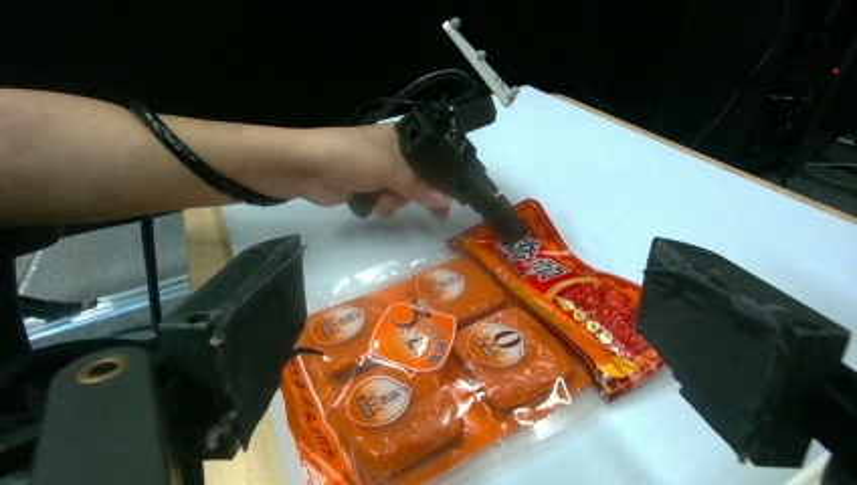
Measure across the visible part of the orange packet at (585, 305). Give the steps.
Actual size ≈ 14.6 cm
Endpoints: (519, 241), (656, 373)
Size in pixels = √((656 - 519)² + (373 - 241)²) = 190 px
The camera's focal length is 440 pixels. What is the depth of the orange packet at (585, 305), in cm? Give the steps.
Distance from the camera = focal length · actual size / size in pixels = 440 · 14.6 / 190 = 33.8 cm
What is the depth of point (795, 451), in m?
0.067
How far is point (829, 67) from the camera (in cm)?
153.8
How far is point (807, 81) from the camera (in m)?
1.524
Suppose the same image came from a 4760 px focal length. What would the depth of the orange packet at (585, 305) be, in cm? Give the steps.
Distance from the camera = focal length · actual size / size in pixels = 4760 · 14.6 / 190 = 365.8 cm
